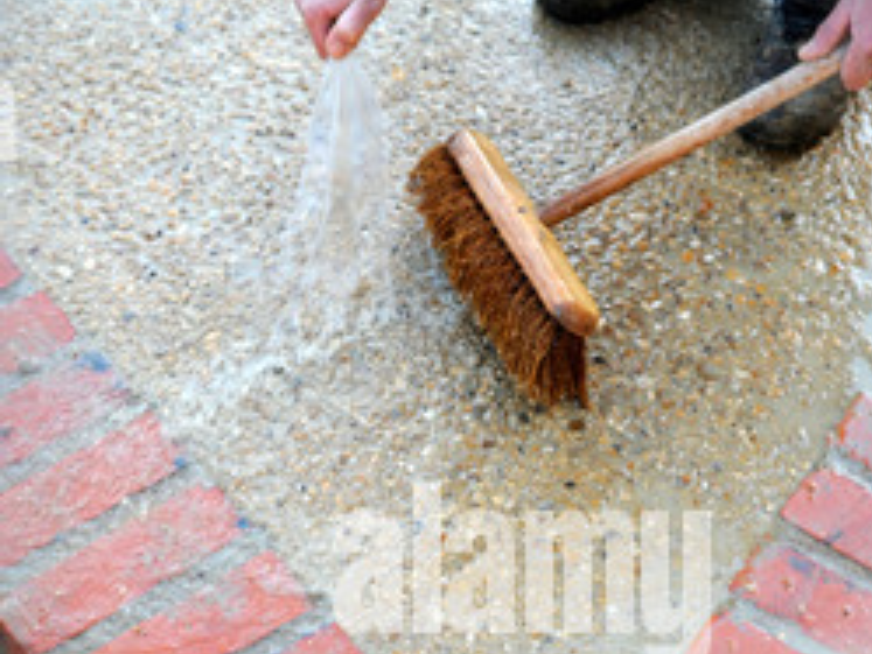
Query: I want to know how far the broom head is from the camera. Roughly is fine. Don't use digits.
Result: Six feet.
